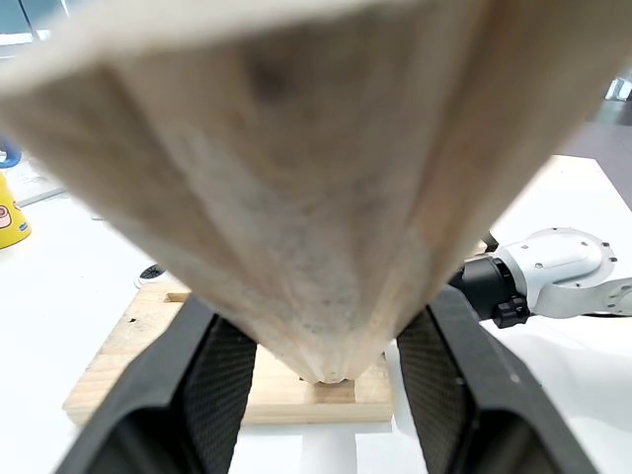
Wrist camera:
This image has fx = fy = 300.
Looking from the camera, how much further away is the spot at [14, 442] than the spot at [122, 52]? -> Approx. 177 mm
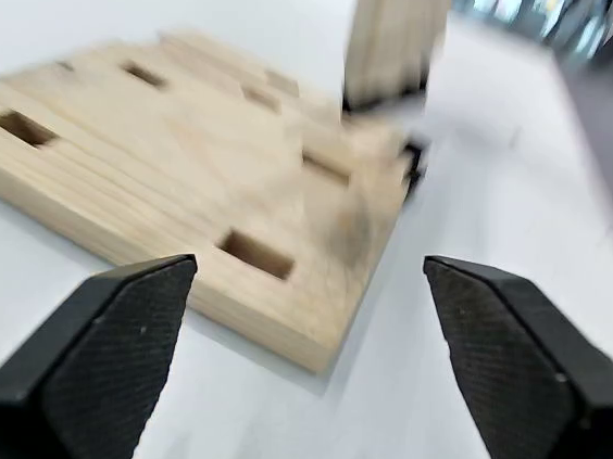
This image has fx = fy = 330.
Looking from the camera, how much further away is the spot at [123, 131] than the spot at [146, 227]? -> Approx. 41 mm
